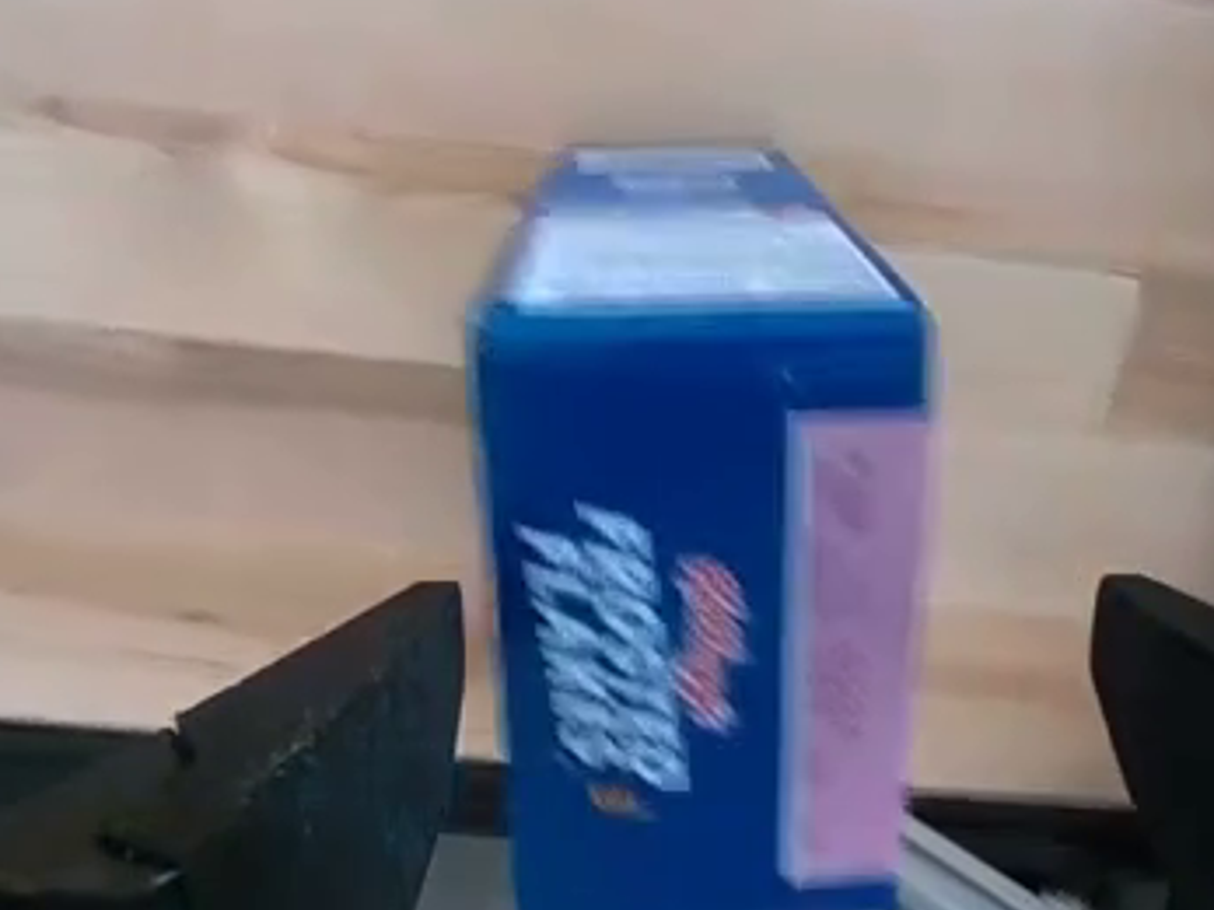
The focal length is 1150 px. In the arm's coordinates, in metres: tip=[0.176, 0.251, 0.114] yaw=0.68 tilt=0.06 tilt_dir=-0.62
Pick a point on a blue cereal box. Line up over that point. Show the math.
Blue cereal box: pixel (697, 512)
Where the gripper would land: (799, 593)
Offset right in the image ≈ -0.010 m
Offset up in the image ≈ 0.008 m
Image right, in the arm's axes = (cos(yaw), sin(yaw)) = (cos(0.68), sin(0.68)) = (0.778, 0.629)
Image up, in the arm's axes = (-sin(yaw), cos(yaw)) = (-0.629, 0.778)
Move = offset right · image right + offset up · image up = -0.010 · (0.778, 0.629) + 0.008 · (-0.629, 0.778) = (-0.013, 0.000) m
Goal = tip + move = (0.176, 0.251) + (-0.013, 0.000) = (0.163, 0.251) m
Distance to move = √((-0.013)² + 0.000²) = 0.013 m
Lined up before moving (within 0.02 m)? 0.013 < 0.02, so yes
